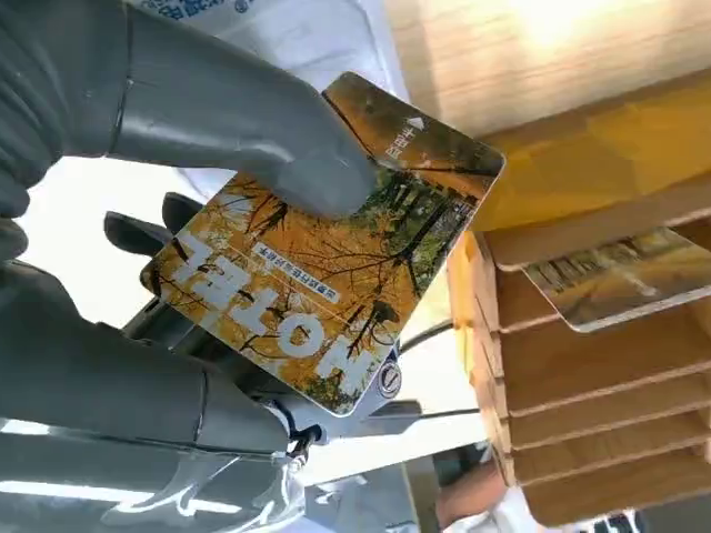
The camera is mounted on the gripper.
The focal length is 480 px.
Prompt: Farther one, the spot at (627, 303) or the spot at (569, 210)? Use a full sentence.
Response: Of the two, the spot at (627, 303) and the spot at (569, 210), the farther is the spot at (569, 210).

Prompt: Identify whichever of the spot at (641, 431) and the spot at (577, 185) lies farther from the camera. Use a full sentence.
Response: Between the spot at (641, 431) and the spot at (577, 185), the more distant from the lens is the spot at (641, 431).

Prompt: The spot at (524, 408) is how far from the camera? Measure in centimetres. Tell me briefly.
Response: The depth of the spot at (524, 408) is 22 centimeters.

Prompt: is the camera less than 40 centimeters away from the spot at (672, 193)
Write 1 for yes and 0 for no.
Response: 1

